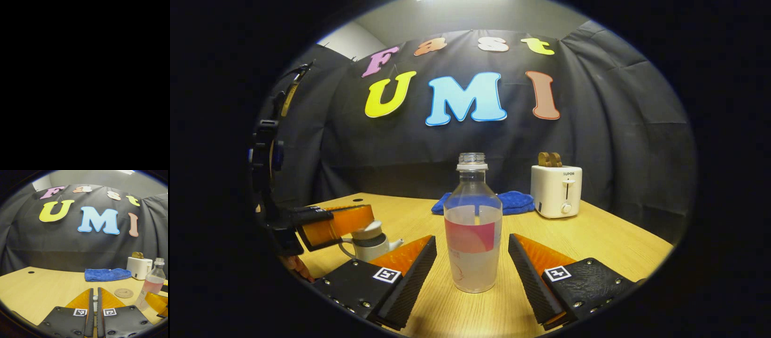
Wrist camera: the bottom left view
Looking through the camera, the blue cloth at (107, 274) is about 51.0 cm away.
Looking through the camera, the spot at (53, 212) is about 62.6 cm away.
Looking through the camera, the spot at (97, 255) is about 64.6 cm away.
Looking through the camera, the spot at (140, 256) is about 46.7 cm away.
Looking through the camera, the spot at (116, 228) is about 64.9 cm away.
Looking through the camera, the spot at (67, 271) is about 64.5 cm away.
